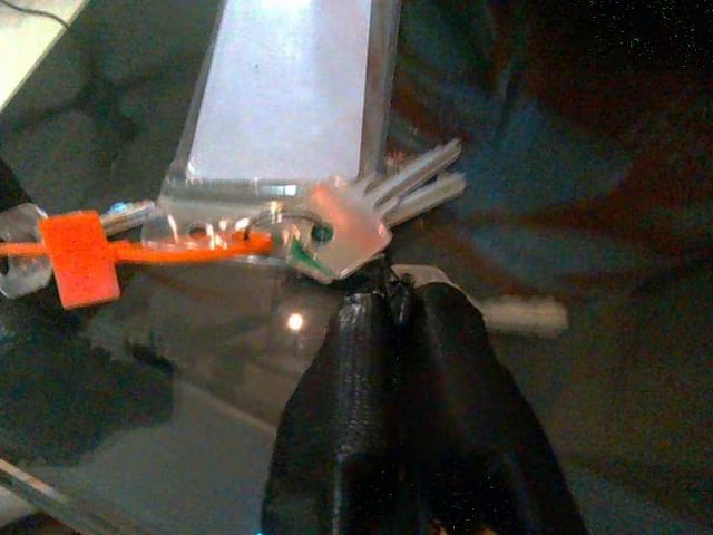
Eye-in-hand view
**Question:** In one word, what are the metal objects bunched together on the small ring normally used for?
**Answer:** Unlocking

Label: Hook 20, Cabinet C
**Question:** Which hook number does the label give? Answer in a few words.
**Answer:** Hook 20

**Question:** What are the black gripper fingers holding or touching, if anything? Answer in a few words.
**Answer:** A bunch of keys

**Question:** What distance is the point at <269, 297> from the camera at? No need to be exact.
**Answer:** 5 inches.

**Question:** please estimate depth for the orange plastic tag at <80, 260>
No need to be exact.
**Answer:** 5 inches.

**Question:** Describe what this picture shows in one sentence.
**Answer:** Black gripper fingers reach a bunch of keys with an orange tag and strap, beside a clear plastic holder with a white insert, on a dark shiny surface.

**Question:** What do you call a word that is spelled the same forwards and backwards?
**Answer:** A word that reads the same in both directions is called a palindrome.

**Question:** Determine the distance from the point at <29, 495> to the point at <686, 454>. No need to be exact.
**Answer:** 6 inches.

